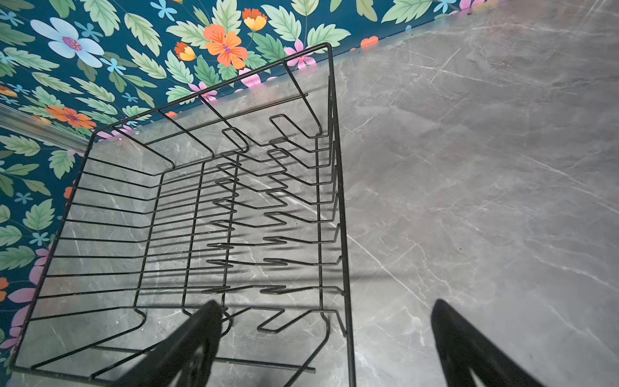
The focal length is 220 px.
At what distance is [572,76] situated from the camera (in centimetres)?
26.0

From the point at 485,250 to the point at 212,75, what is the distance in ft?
1.755

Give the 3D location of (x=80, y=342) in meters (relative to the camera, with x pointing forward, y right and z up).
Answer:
(0.410, -0.453, -0.271)

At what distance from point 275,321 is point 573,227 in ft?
1.157

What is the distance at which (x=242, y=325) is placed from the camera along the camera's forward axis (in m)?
0.310

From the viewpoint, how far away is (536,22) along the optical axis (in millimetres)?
295

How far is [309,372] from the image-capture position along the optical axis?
0.859ft

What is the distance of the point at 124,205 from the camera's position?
0.488m

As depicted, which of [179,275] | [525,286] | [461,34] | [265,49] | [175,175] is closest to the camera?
[525,286]

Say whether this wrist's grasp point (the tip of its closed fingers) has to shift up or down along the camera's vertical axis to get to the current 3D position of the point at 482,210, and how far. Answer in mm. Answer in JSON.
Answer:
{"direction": "up", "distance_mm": 26}

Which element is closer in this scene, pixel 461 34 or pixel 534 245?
pixel 534 245

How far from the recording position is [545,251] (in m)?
0.222

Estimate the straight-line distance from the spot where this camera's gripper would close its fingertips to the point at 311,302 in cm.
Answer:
21.3

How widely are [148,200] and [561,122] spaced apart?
68.6cm

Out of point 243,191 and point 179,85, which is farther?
point 179,85

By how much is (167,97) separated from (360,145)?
1.515 feet

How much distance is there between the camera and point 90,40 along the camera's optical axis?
14.73 inches

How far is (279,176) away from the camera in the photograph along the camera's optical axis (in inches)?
14.33

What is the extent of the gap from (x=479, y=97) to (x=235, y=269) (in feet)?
1.378

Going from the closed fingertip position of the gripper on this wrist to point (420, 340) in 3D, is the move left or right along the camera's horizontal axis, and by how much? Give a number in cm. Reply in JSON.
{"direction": "right", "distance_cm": 10.9}

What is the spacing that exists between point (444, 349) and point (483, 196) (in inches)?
9.12

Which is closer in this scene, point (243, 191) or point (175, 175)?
point (243, 191)

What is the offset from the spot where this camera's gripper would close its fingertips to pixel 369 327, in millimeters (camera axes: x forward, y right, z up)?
(161, 59, -103)

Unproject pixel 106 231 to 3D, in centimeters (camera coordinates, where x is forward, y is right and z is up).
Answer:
(48.4, -47.8, -9.0)

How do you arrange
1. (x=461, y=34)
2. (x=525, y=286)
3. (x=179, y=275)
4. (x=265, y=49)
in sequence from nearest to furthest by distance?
(x=525, y=286)
(x=461, y=34)
(x=179, y=275)
(x=265, y=49)

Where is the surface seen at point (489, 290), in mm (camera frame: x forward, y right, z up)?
(229, 179, -100)

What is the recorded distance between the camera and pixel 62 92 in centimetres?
47.0
